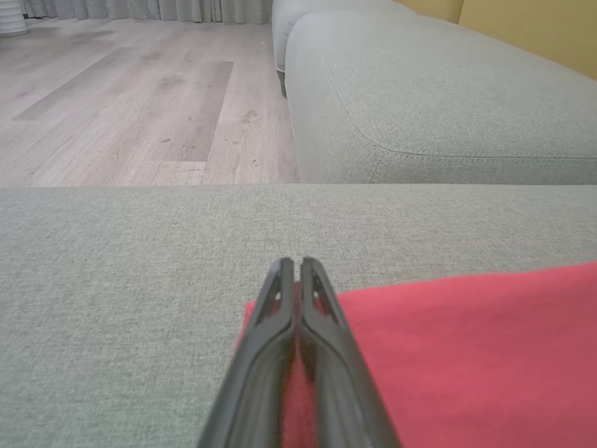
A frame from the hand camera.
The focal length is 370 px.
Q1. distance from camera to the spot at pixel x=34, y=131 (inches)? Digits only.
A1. 47.1

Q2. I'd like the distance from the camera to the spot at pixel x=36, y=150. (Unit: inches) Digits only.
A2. 42.7

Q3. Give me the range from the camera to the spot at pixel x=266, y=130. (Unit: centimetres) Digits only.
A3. 127.9

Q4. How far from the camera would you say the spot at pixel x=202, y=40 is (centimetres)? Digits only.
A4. 247.4

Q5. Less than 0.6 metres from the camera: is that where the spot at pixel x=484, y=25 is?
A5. No

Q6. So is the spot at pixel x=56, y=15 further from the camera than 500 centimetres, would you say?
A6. No

